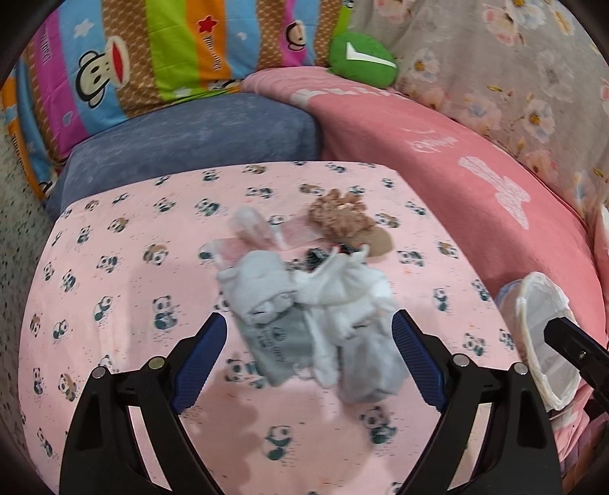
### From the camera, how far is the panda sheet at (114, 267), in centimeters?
Approx. 20.4cm.

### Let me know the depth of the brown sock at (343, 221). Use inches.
Approx. 9.5in.

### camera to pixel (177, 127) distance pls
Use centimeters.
Approx. 47.8cm.

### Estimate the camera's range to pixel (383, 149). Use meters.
Approx. 0.470m.

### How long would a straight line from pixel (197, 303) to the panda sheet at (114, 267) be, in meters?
Approx. 0.128m.

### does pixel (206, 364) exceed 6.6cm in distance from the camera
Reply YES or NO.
YES.

